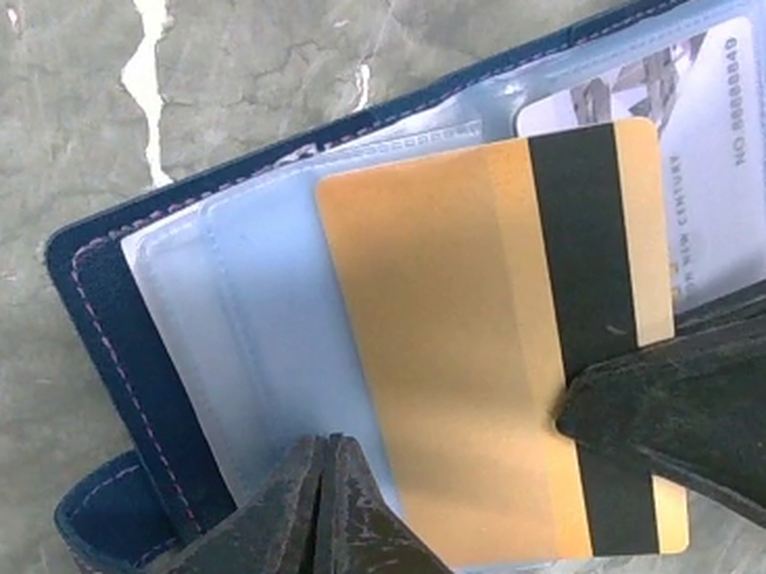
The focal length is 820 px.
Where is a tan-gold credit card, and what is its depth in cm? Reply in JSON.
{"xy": [501, 268], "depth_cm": 13.4}
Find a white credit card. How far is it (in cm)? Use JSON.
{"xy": [702, 86], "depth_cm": 15.2}
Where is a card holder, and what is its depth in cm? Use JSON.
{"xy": [174, 483], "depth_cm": 14.1}
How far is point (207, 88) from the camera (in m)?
0.129
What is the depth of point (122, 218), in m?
0.127
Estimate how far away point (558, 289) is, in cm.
13.4
